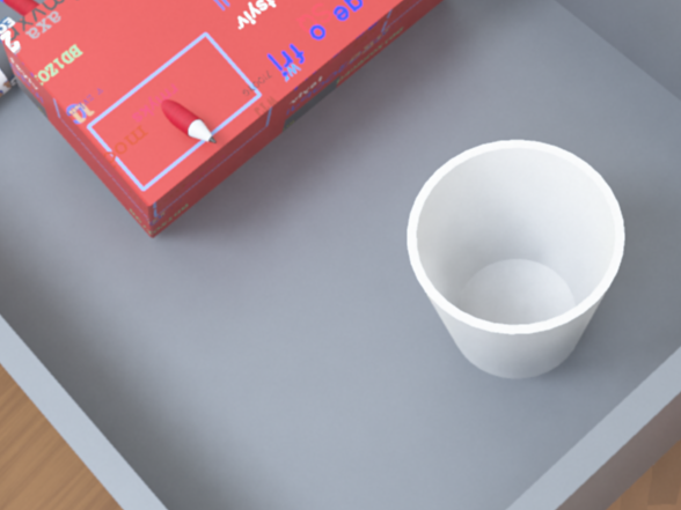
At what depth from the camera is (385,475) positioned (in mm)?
557

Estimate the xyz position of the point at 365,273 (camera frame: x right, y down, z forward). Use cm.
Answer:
(1.0, 0.8, 59.6)

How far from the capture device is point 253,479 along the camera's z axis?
1.847 ft

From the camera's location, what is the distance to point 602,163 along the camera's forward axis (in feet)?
1.984

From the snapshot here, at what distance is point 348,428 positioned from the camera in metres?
0.567

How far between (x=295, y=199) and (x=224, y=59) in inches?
3.05

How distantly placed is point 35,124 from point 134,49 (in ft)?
0.343

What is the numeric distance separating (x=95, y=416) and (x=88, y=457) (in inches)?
3.35

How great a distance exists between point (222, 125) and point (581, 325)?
0.161 meters

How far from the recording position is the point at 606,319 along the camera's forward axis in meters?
0.574

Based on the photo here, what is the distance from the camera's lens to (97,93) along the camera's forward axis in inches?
21.96

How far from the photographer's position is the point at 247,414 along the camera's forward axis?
57.5 centimetres

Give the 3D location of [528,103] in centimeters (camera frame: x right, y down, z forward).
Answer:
(8.2, -6.6, 62.2)

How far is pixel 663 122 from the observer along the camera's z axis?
0.610m
